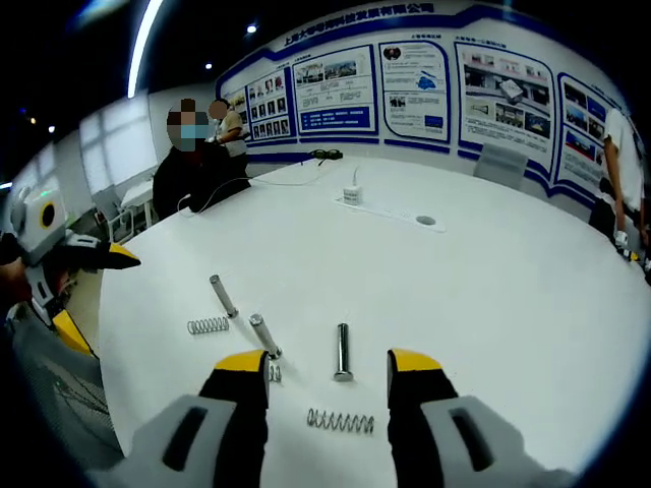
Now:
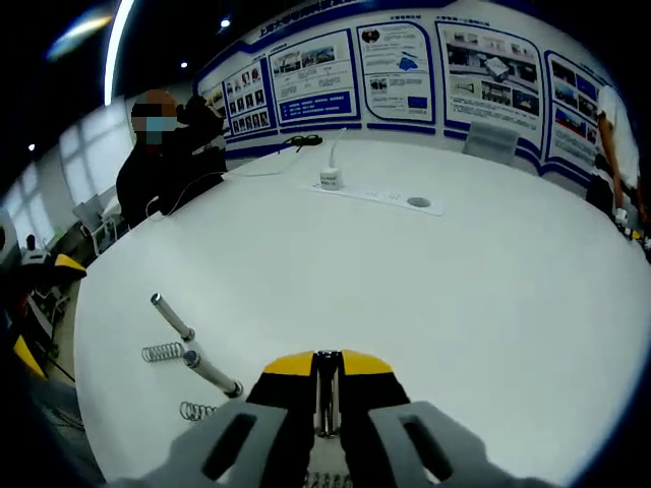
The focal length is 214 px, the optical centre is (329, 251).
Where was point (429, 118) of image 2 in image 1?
[444, 137]
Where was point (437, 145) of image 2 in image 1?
[451, 166]
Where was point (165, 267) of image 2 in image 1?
[203, 259]
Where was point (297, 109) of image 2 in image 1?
[317, 120]
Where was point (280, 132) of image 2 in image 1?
[299, 141]
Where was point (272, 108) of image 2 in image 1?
[293, 117]
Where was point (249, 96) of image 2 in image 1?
[271, 103]
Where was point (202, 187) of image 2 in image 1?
[231, 191]
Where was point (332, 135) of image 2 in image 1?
[350, 150]
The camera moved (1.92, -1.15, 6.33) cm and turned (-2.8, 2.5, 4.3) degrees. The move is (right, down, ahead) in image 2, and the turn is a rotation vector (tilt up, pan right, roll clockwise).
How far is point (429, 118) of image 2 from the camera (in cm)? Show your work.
Same point in image 1: (444, 137)
Lens distortion: too large to triangulate
Depth by eye ≈ 149.2 cm
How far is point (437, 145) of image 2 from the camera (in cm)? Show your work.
Same point in image 1: (451, 166)
Lens distortion: too large to triangulate
Depth by eye ≈ 161.9 cm
